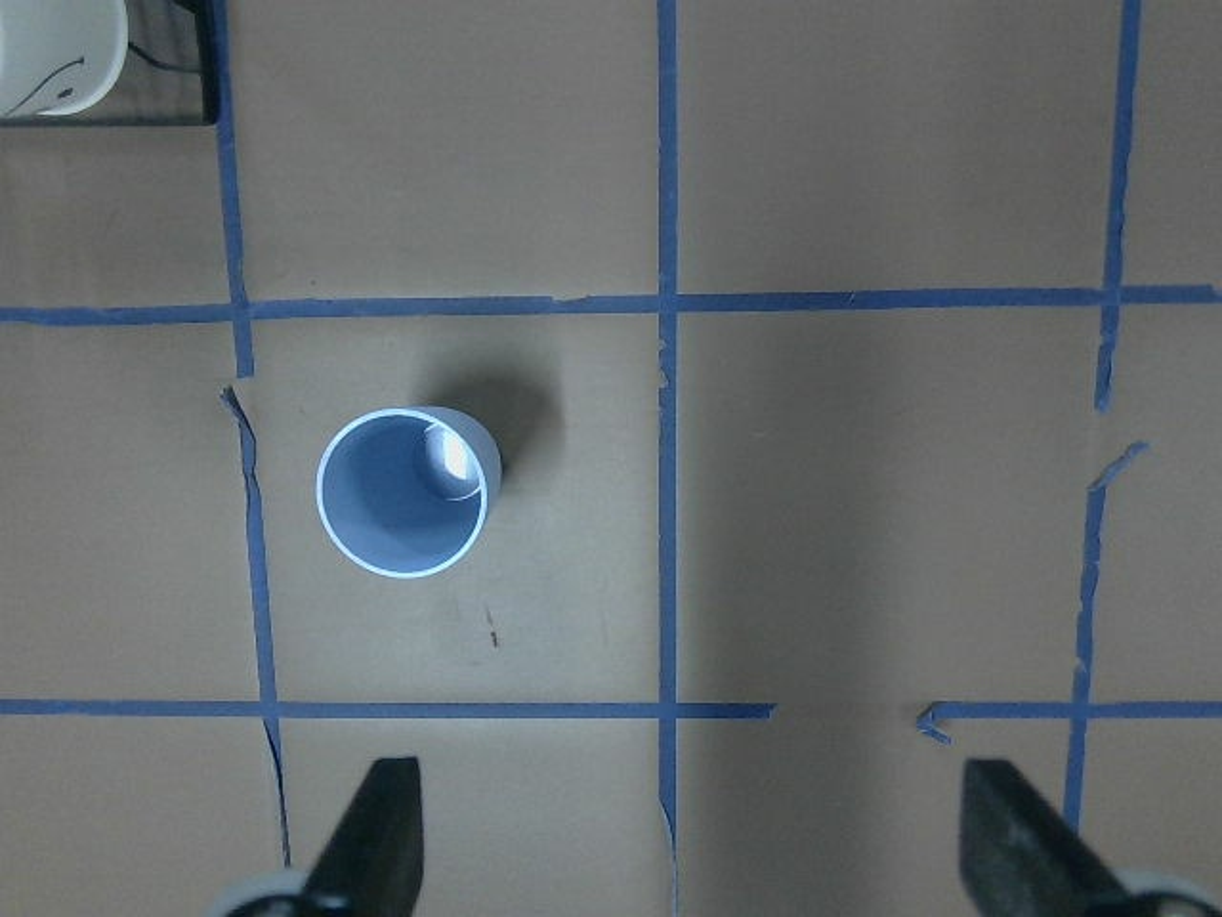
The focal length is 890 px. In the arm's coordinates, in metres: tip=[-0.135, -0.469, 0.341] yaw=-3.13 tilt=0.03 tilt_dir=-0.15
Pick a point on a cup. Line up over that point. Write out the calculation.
Cup: pixel (409, 476)
Spot straight below the gripper: (660, 497)
Error right in the image ≈ -0.141 m
Error up in the image ≈ 0.015 m
Image right, in the arm's axes = (cos(yaw), sin(yaw)) = (cos(-3.13), sin(-3.13)) = (-1.000, -0.012)
Image up, in the arm's axes = (-sin(yaw), cos(yaw)) = (0.012, -1.000)
Move = error right · image right + error up · image up = -0.141 · (-1.000, -0.012) + 0.015 · (0.012, -1.000) = (0.141, -0.013) m
Target = tip + move = (-0.135, -0.469) + (0.141, -0.013) = (0.006, -0.482) m
Distance to move = √(0.141² + (-0.013)²) = 0.142 m
Lined up to begin with (within 0.02 m)? 0.142 ≥ 0.02, so no
